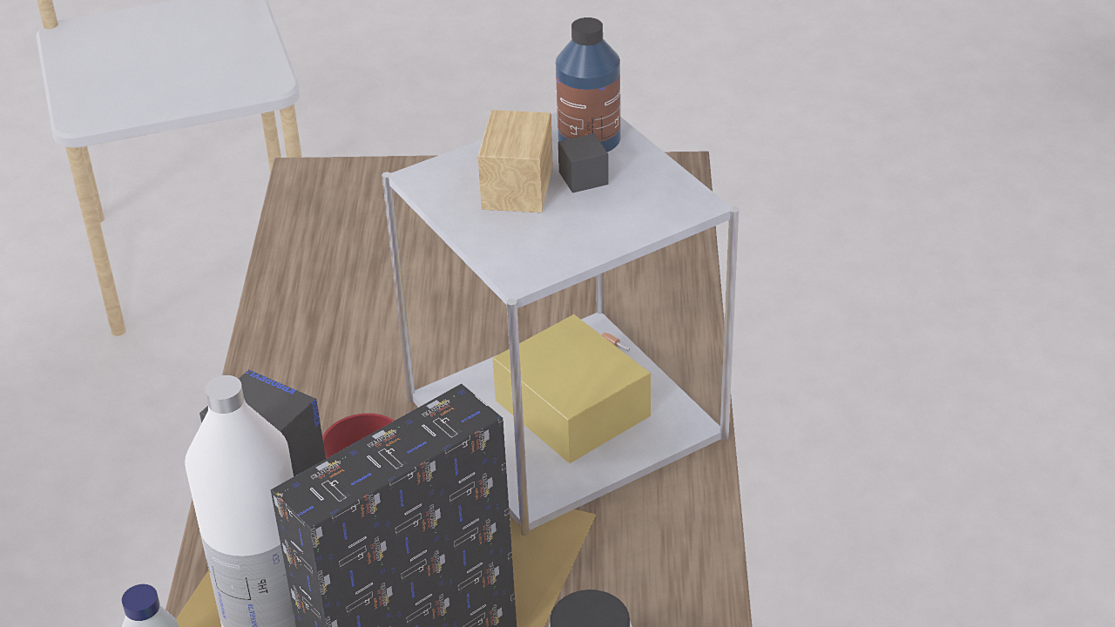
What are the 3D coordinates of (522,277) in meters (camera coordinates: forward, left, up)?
(1.585, 0.032, 0.032)

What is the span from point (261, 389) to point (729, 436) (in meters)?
0.51

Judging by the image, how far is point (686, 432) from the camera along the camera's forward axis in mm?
1836

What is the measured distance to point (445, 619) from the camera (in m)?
1.55

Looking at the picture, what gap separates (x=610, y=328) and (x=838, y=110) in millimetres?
2061

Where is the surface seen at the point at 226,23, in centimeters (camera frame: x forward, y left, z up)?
(335.2, 62.9, 54.9)

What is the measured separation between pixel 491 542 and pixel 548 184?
360mm

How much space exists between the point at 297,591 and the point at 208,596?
257 mm

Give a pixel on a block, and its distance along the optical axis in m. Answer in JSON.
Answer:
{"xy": [516, 161], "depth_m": 1.624}

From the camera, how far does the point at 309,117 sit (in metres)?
3.93

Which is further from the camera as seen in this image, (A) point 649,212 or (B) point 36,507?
(B) point 36,507

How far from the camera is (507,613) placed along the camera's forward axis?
63.50 inches

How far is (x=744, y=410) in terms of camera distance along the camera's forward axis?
124.33 inches

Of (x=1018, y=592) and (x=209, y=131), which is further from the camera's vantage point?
(x=209, y=131)

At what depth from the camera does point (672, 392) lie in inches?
74.19

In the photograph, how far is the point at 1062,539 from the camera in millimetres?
2898

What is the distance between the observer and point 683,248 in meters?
2.09

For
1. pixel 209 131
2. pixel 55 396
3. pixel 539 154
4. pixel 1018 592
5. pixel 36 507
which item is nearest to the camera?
pixel 539 154
